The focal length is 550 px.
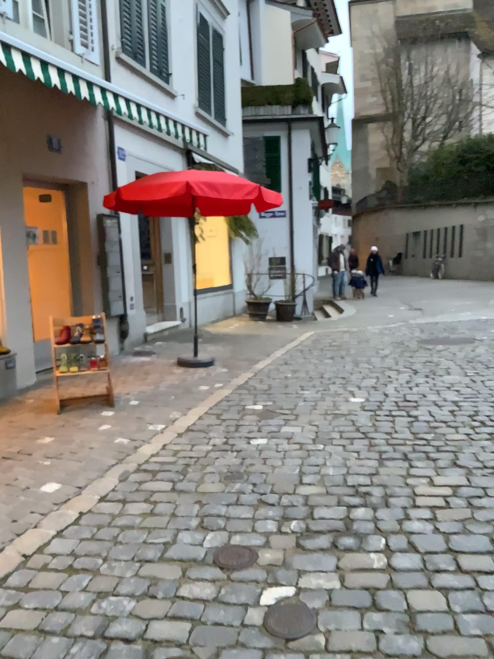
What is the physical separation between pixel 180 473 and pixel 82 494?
22.6 inches

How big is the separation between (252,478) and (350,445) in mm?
784

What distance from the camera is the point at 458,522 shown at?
2.54 metres

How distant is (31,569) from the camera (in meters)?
2.38

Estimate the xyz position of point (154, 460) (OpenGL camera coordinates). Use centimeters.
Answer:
(-58, -88, -352)

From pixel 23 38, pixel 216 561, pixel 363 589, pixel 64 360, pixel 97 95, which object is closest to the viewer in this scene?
pixel 363 589

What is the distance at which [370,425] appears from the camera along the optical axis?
4.01 meters

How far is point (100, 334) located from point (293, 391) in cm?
178

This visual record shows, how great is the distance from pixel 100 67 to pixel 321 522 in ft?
12.7

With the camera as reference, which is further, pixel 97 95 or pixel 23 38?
pixel 97 95

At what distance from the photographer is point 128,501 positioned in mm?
2969

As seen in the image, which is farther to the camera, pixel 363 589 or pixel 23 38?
pixel 23 38

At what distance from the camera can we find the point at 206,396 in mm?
4832

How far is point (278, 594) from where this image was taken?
6.94ft

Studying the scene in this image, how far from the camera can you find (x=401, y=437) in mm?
3707

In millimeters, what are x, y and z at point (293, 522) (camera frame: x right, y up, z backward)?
(229, -968, -2664)

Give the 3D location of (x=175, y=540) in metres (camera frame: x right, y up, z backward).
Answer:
(-0.33, -1.01, -2.56)

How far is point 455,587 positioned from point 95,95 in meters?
3.99

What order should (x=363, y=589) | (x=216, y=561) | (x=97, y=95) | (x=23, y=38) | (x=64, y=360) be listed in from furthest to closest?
(x=64, y=360) → (x=97, y=95) → (x=23, y=38) → (x=216, y=561) → (x=363, y=589)

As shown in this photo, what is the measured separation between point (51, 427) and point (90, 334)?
96cm

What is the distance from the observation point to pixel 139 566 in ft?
7.75

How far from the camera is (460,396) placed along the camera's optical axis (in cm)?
457
